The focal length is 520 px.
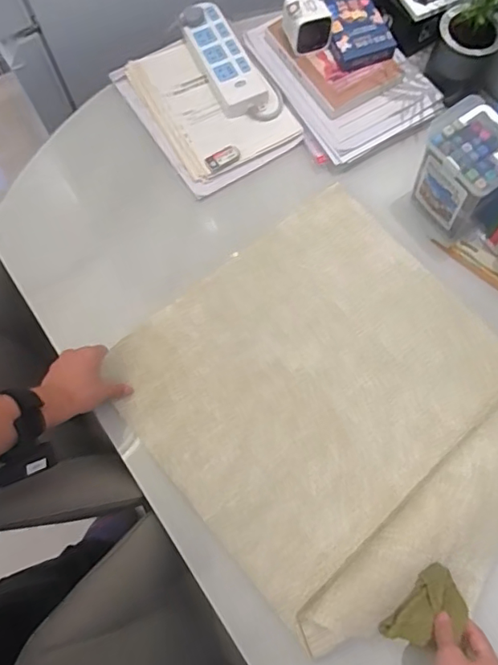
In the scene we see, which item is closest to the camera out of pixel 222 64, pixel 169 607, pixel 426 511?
pixel 426 511

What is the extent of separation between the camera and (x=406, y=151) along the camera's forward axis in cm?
89.8

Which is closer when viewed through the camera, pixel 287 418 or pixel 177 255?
pixel 287 418

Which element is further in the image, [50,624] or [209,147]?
[209,147]

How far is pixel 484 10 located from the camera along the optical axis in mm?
763

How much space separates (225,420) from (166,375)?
109mm

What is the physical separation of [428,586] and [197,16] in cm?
96.7

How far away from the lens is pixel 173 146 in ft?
2.882

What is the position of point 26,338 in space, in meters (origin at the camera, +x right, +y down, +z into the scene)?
(-0.352, 0.012, 0.841)

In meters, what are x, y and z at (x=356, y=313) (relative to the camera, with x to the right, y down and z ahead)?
(0.164, -0.028, 0.779)

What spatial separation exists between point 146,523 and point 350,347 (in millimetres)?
379

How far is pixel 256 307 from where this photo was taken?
0.788m

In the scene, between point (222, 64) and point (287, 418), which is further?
point (222, 64)

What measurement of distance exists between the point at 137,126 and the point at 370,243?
435mm

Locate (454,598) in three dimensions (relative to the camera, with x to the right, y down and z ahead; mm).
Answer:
(250, 324, 599)

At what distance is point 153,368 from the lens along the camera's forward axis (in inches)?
29.80

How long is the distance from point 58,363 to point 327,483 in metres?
0.395

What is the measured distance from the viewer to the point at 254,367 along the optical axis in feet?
2.485

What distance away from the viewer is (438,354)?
75.3 centimetres

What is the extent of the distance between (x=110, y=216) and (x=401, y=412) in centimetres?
54.7

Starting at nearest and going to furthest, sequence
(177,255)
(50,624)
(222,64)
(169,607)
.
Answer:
(50,624) → (169,607) → (177,255) → (222,64)

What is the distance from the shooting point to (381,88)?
0.870 metres

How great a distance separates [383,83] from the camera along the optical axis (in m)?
0.869
